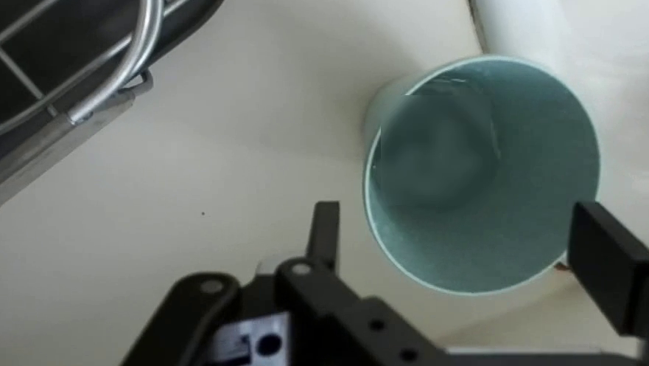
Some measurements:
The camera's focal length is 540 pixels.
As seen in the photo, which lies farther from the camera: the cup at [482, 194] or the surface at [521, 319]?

the surface at [521, 319]

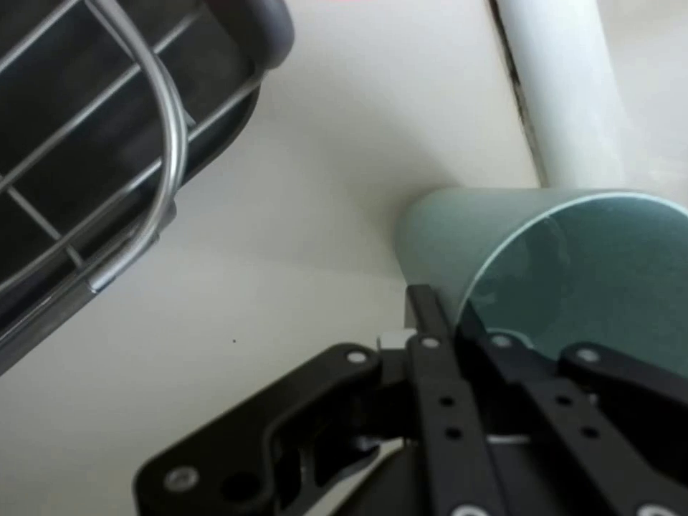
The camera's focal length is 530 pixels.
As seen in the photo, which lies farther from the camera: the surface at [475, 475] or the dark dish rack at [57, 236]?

the dark dish rack at [57, 236]

